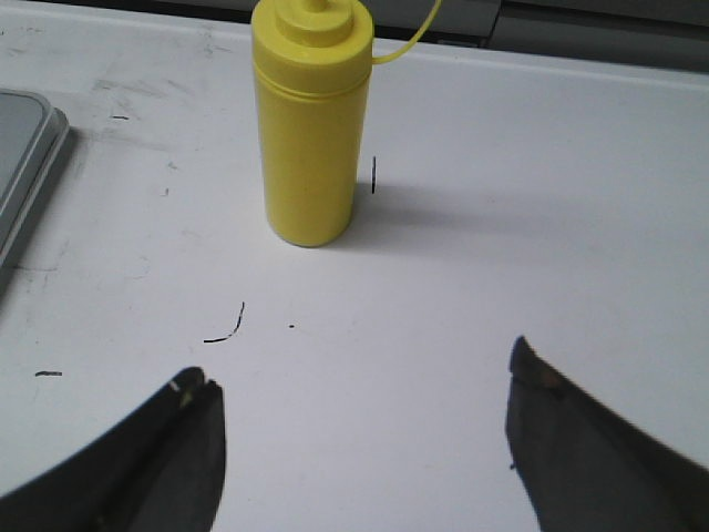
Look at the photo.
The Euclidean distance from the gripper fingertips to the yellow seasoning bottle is 19.1 cm.
